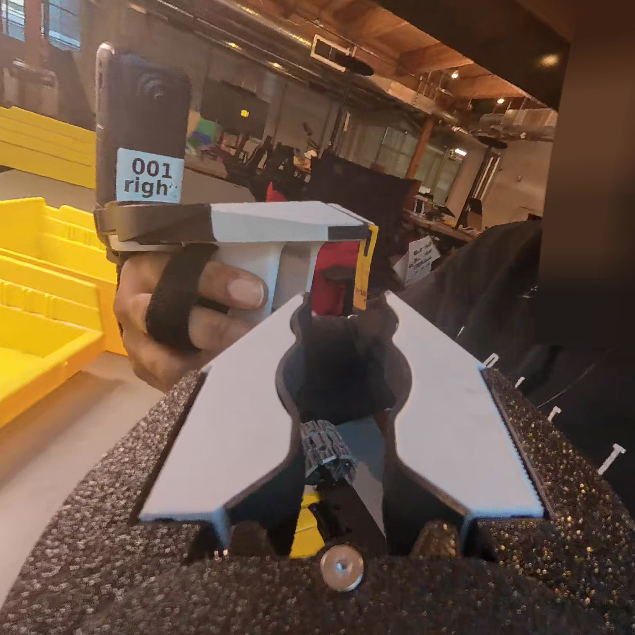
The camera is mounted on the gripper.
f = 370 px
(1) Give me the range from the camera to pixel x=147, y=447. (in centimetres)
Solution: 7.7 centimeters
(2) In this picture, how far from the camera is pixel x=538, y=438 in centimetres?
Solution: 7.1 centimeters
(3) If I'm looking through this camera, how far away is pixel x=560, y=426 in centimetres?
Solution: 26.2 centimeters
(4) How much distance lies between pixel x=538, y=438 and pixel x=560, y=426, point to point in centimetres?
Solution: 24.6 centimeters
(5) I'd like to know the distance between pixel x=431, y=18 and pixel x=323, y=358. (in centimetres)
Solution: 442.6 centimeters
(6) Quick one: depth of pixel x=119, y=460 in centimetres?
Solution: 7.5 centimeters
(7) Work out which of pixel x=129, y=464 and pixel x=431, y=18 is closer to the camera.
Solution: pixel x=129, y=464
(8) Camera-to-pixel x=323, y=358 range in centimetres?
Solution: 45.4 centimeters
